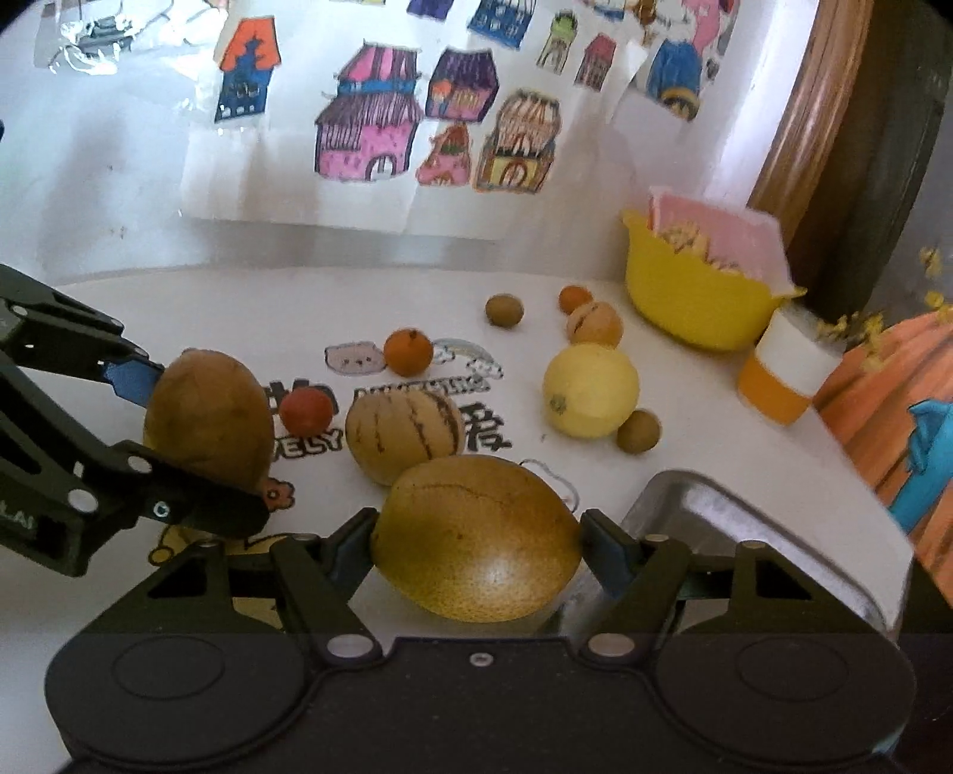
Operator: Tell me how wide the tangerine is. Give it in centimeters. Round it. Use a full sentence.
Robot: The real-world width of the tangerine is close to 3 centimetres.
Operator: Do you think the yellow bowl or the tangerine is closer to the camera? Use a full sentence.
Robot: Between the yellow bowl and the tangerine, the one closer to the camera is the tangerine.
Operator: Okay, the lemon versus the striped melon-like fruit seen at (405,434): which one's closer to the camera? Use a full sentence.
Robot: From the camera's viewpoint, the closer of the lemon and the striped melon-like fruit seen at (405,434) is the striped melon-like fruit.
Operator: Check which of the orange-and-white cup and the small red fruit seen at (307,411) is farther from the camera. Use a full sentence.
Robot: From the camera's viewpoint, the farther of the orange-and-white cup and the small red fruit seen at (307,411) is the orange-and-white cup.
